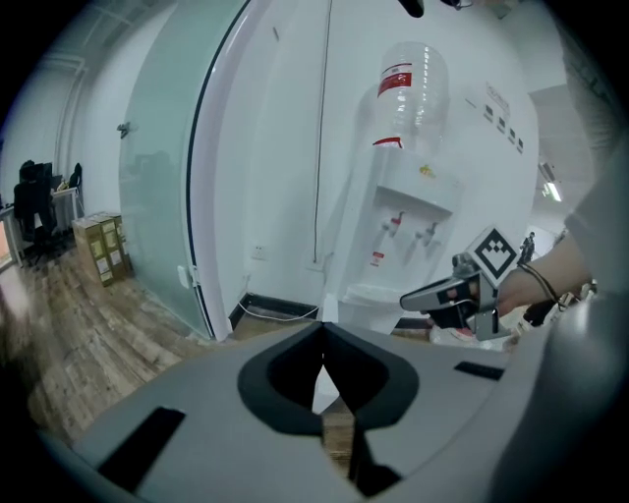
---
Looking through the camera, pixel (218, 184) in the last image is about 16.4 inches away.
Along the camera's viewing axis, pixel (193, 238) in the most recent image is 15.3 inches out.
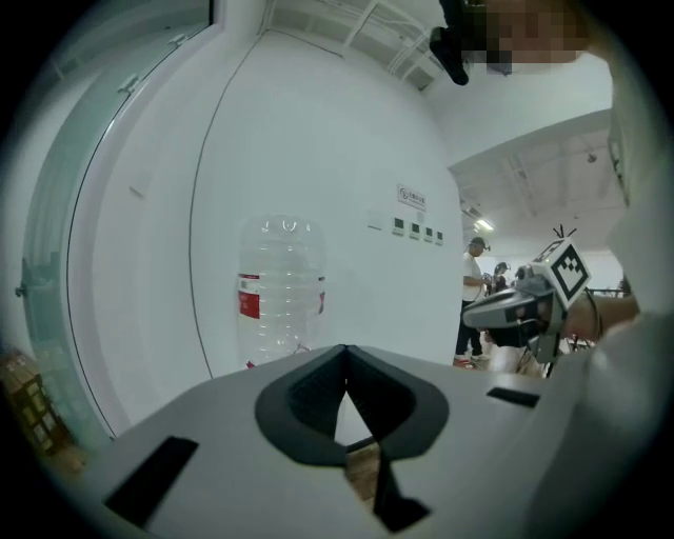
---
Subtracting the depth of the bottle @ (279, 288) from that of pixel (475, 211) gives 115.3 inches.
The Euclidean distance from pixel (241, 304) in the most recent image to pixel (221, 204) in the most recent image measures 15.5 inches.
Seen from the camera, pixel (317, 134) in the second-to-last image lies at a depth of 19.6 inches.
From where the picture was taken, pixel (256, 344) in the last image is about 14.1 inches away.
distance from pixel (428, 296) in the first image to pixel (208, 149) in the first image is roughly 24.2 inches
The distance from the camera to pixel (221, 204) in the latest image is 18.8 inches.
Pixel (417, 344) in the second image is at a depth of 35.7 inches.
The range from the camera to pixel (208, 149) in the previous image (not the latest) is 12.8 inches.
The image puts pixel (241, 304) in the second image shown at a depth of 13.9 inches.
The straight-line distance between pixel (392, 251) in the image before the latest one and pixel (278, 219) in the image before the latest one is 19.0 inches.
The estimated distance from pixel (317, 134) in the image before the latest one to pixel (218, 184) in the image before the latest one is 16.5 inches.
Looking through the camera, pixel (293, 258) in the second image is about 14.0 inches away.
